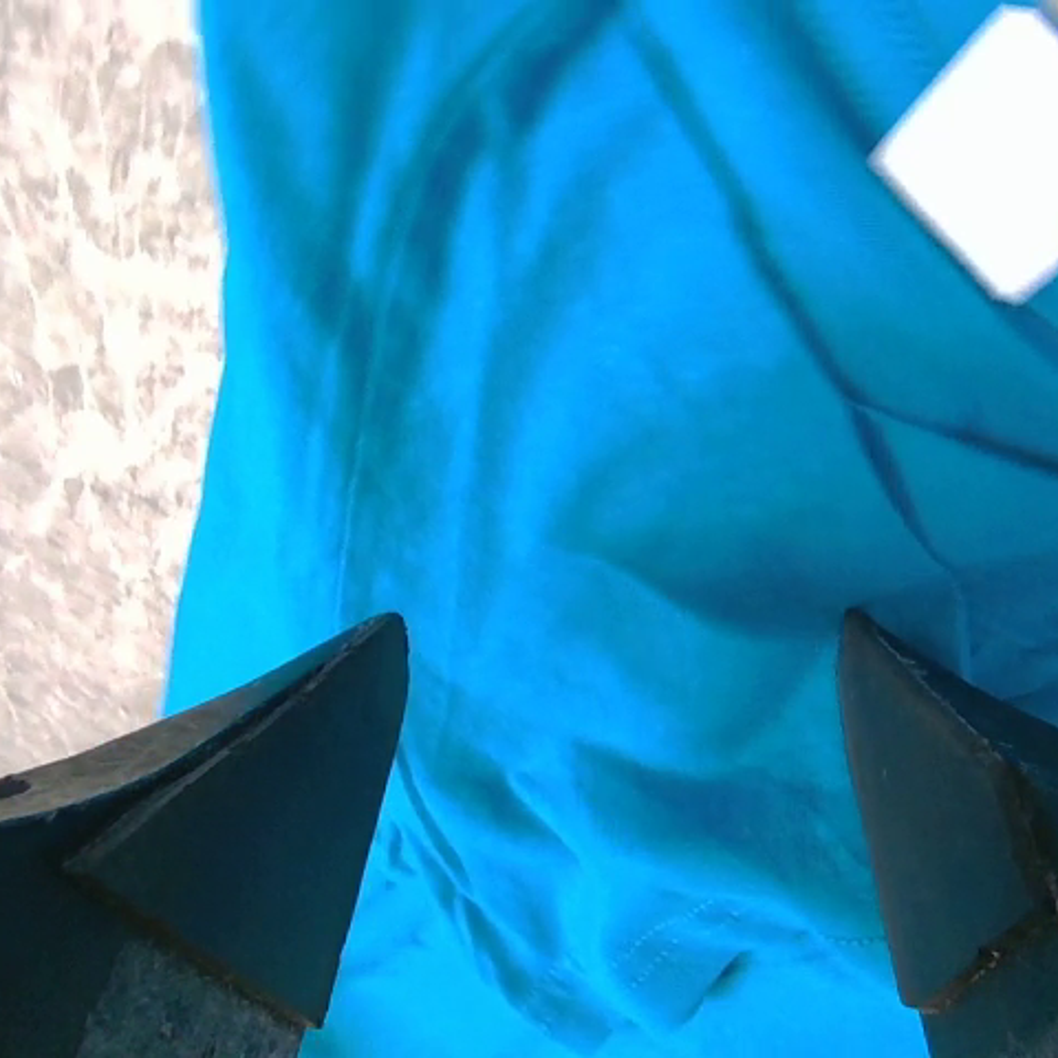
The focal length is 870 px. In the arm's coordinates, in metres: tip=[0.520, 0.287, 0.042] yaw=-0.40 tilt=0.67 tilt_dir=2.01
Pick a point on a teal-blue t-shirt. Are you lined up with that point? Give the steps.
Teal-blue t-shirt: at (611, 386)
Going straight down, the gripper lands at: (660, 596)
Gap right in the picture ≈ -0.012 m
Gap up in the picture ≈ 0.037 m
Picture right, in the arm's axes = (cos(yaw), sin(yaw)) = (cos(-0.40), sin(-0.40)) = (0.921, -0.389)
Picture up, in the arm's axes = (-sin(yaw), cos(yaw)) = (0.389, 0.921)
Move = gap right × picture right + gap up × picture up = -0.012 × (0.921, -0.389) + 0.037 × (0.389, 0.921) = (0.003, 0.039) m
New position = tip + move = (0.520, 0.287) + (0.003, 0.039) = (0.523, 0.326) m
Length of the move = √(0.003² + 0.039²) = 0.039 m
Lined up (within 0.02 m)? 0.039 ≥ 0.02, so no
